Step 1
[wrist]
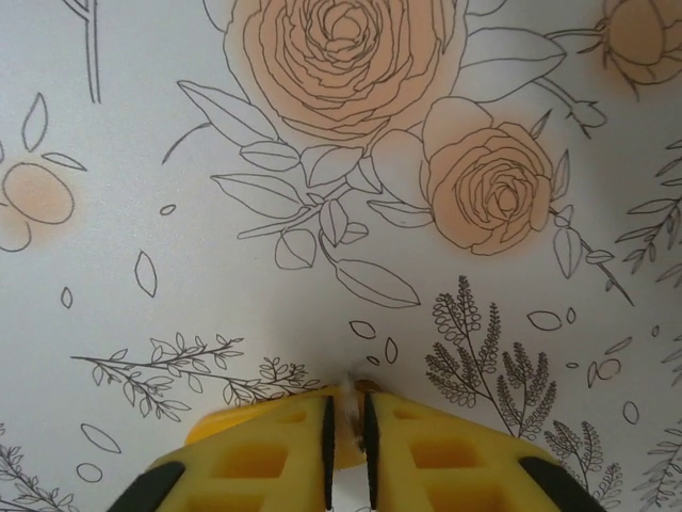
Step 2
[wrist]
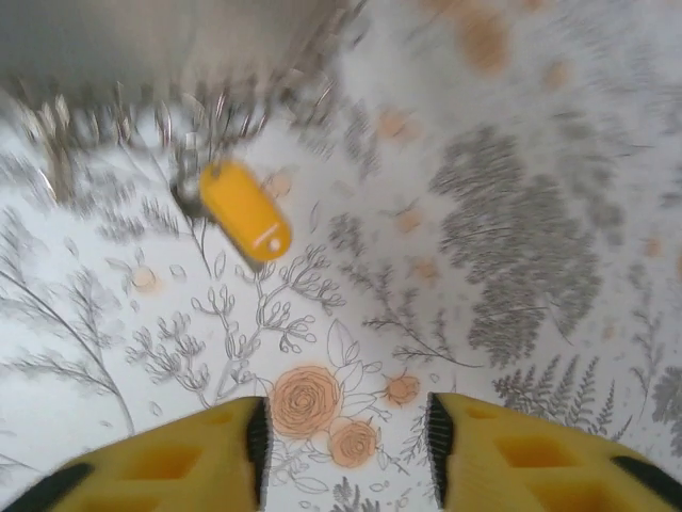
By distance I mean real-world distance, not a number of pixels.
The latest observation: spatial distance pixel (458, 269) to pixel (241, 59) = 0.15 m
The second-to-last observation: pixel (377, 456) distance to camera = 0.07 m
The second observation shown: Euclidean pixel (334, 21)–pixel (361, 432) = 0.20 m
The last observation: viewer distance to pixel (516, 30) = 0.21 m
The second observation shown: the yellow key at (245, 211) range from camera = 0.18 m
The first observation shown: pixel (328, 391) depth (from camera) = 0.10 m
